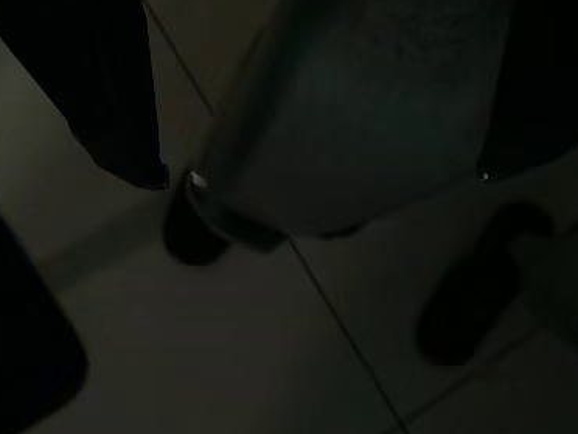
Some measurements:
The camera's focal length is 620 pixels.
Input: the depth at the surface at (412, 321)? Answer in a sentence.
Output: The depth of the surface at (412, 321) is 60.0 centimetres.
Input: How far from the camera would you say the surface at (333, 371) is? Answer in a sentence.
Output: The scene depth at the surface at (333, 371) is 57.9 centimetres.
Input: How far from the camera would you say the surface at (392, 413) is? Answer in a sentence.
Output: Along the camera's viewing axis, the surface at (392, 413) is 58.9 centimetres out.
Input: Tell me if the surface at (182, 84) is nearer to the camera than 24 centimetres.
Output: No
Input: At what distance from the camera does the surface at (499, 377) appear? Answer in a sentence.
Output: From the viewpoint of this photo, the surface at (499, 377) is 61.2 centimetres away.
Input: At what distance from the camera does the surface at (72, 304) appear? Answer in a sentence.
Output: The surface at (72, 304) lies at roughly 55.2 centimetres from the camera.
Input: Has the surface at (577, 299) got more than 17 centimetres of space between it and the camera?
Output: Yes
